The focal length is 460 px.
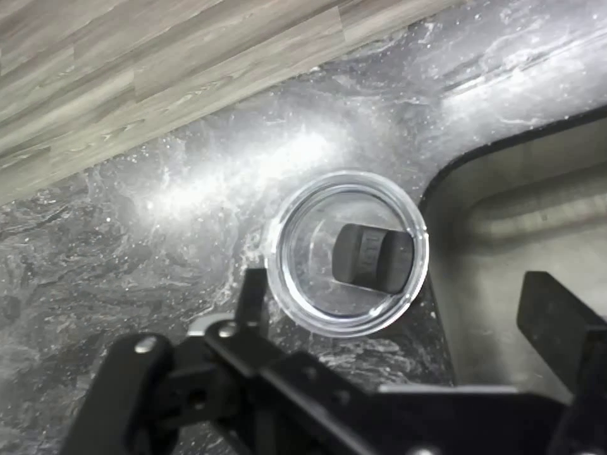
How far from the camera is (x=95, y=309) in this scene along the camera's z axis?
1.086 ft

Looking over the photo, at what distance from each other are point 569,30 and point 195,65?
1379 millimetres

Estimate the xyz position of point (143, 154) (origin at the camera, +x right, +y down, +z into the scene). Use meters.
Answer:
(-0.115, -0.053, 0.338)

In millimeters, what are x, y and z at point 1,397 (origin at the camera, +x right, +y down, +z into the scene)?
(-231, 130, 358)

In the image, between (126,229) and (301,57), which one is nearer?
(126,229)

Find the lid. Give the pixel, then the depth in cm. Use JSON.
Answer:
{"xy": [312, 253], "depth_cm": 26.5}

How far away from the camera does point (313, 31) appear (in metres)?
1.269

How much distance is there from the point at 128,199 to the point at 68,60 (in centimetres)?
170.3

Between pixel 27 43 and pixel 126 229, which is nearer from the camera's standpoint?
pixel 126 229

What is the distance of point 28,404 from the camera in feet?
1.128

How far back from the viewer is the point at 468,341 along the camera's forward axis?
33.3cm

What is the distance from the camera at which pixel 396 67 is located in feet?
0.859

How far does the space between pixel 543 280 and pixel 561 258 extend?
0.210 metres

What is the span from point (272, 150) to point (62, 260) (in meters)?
0.191

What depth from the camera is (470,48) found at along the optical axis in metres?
0.245

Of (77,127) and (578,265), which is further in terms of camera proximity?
(77,127)

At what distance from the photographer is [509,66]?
9.24 inches

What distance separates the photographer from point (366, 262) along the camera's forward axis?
0.776 feet
